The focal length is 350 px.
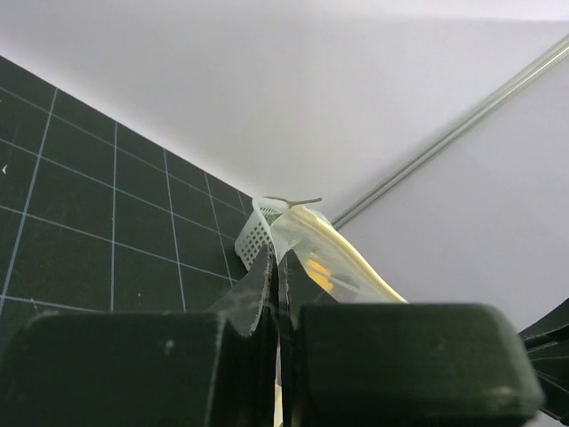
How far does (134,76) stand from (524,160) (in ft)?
2.925

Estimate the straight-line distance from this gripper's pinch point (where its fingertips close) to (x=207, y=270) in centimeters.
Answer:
44.2

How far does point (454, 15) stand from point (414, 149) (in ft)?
1.175

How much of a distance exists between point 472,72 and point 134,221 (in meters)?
0.853

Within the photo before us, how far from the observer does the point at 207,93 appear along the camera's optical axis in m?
0.691

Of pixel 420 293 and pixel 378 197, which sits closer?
pixel 420 293

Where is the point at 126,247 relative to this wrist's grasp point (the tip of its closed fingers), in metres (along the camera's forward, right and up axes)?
(0.317, -0.210, -0.025)

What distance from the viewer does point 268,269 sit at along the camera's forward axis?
4.61 inches

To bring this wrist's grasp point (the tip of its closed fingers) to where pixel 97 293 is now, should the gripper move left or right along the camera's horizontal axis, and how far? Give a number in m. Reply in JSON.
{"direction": "left", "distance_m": 0.208}

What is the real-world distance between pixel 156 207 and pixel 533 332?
517 mm

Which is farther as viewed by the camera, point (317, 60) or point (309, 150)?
point (309, 150)

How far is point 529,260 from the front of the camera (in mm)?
764

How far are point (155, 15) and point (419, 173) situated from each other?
779mm

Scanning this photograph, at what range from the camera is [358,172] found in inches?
39.36

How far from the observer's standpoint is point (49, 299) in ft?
1.133

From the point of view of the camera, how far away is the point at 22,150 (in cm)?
43.6

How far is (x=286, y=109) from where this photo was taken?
0.778 metres

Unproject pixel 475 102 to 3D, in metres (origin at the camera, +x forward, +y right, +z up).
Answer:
(0.940, 0.516, 0.306)

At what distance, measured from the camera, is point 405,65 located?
79.1 centimetres

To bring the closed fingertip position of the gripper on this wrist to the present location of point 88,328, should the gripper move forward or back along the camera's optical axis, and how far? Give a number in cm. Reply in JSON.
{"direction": "back", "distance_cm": 11.6}

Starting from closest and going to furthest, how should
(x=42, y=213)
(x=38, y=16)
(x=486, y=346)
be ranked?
1. (x=486, y=346)
2. (x=42, y=213)
3. (x=38, y=16)

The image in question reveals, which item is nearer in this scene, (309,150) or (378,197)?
(309,150)

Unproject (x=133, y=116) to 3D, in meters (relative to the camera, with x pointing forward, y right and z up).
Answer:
(0.668, -0.292, 0.191)

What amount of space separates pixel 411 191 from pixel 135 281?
808mm

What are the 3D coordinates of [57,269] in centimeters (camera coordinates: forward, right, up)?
(37.1, -24.5, -5.9)

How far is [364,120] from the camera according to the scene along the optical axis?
0.871m

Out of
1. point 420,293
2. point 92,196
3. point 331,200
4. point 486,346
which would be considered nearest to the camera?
point 486,346
